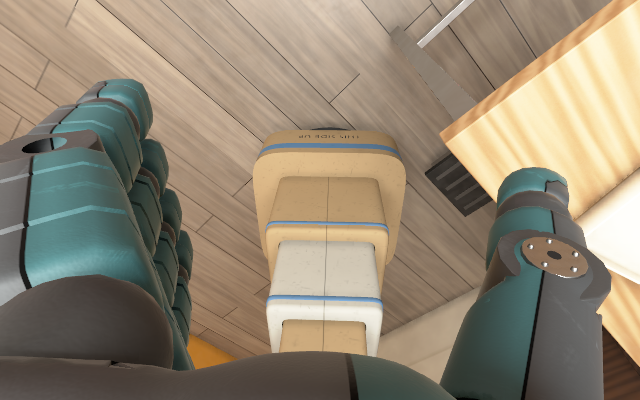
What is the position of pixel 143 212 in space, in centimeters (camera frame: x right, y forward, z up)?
(-6.3, 12.1, -0.4)

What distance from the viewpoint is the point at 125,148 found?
4.37 inches

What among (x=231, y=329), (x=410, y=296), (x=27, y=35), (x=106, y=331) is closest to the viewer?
(x=106, y=331)

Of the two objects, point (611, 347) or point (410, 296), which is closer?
point (611, 347)

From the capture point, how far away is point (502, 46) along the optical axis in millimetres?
1044

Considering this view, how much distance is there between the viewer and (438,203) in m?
1.381

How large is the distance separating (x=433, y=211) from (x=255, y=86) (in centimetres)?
84.9

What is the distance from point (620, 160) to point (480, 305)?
40.7 cm

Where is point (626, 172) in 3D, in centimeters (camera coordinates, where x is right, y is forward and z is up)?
(34.8, 38.7, 3.1)

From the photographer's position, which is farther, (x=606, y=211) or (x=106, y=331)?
(x=606, y=211)

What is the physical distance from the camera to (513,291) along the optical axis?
0.097 m

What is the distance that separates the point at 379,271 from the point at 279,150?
18.87 inches

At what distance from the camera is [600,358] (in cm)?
8.7

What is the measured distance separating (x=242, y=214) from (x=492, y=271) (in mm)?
1401

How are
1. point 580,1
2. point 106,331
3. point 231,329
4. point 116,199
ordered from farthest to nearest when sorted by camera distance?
point 231,329 → point 580,1 → point 116,199 → point 106,331

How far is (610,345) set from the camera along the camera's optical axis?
101.5cm

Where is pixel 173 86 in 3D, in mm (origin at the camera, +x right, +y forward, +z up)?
(-500, 1161, 387)

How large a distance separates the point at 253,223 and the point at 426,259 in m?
0.799

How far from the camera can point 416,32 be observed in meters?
1.033

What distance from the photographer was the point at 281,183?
1080mm

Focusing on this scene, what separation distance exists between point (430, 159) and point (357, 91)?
1.247 feet

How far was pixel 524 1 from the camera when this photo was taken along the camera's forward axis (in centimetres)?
97.6

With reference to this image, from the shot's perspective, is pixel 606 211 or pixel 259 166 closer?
pixel 606 211
